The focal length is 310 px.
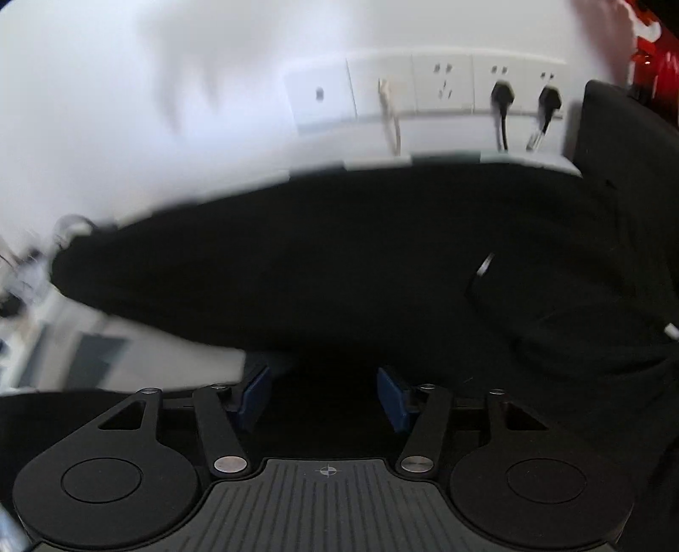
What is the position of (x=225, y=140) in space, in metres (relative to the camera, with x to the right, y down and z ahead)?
(-0.144, -0.228, 0.414)

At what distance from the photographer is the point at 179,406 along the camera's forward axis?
8.1 cm

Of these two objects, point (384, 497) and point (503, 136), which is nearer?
point (384, 497)

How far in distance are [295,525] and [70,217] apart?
73.2 centimetres

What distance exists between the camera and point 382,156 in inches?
16.65

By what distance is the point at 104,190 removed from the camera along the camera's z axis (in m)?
0.464

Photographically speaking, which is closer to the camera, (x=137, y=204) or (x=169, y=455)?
(x=169, y=455)

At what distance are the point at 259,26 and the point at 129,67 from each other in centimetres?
20.4

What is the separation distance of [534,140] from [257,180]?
17.51 inches

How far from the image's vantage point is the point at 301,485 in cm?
5.1

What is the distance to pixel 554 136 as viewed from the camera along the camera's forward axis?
14.03 inches

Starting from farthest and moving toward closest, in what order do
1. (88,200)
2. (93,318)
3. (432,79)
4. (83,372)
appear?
(88,200), (432,79), (93,318), (83,372)

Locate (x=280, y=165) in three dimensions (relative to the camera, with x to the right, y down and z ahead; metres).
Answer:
(-0.065, -0.193, 0.443)

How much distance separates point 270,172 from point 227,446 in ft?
1.482

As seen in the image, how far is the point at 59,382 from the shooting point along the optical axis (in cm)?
23.1

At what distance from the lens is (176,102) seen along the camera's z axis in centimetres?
36.2

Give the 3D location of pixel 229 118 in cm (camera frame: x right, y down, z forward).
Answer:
(-13.5, -25.1, 38.8)

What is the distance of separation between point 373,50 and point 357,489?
437 millimetres

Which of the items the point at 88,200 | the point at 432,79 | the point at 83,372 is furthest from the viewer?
the point at 88,200

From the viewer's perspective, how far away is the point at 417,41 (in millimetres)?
294

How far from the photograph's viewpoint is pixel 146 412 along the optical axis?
72 mm

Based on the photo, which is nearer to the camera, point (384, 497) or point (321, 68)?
point (384, 497)

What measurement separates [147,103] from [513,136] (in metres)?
0.555
